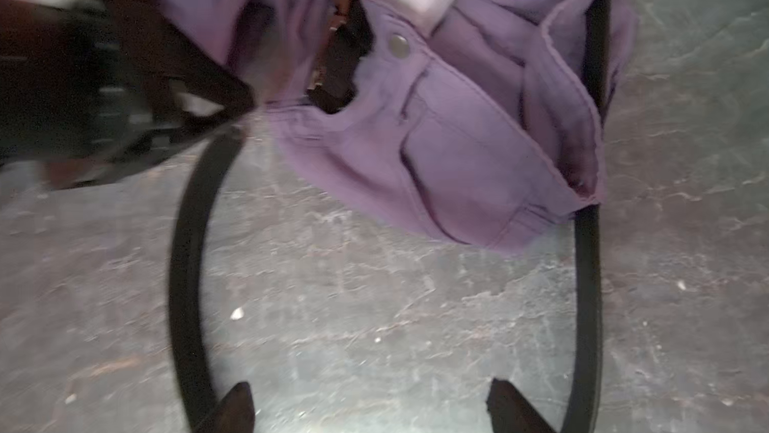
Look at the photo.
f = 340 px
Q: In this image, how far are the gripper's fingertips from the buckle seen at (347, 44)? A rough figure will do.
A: 25 centimeters
